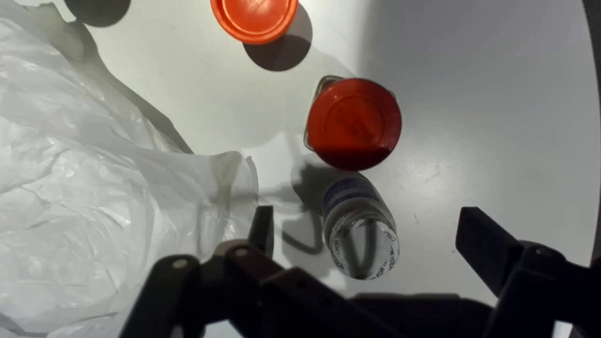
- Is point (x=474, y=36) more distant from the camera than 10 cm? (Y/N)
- Y
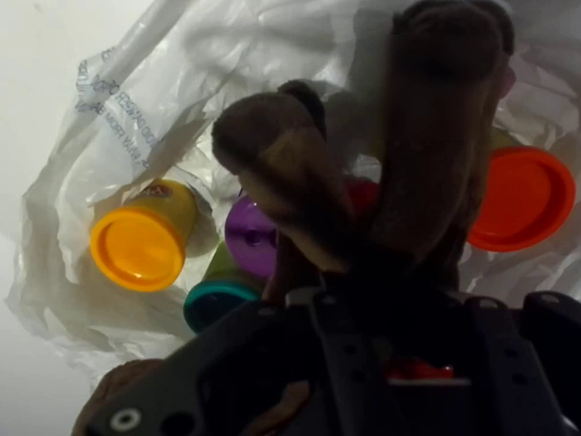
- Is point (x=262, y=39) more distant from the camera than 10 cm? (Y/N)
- Y
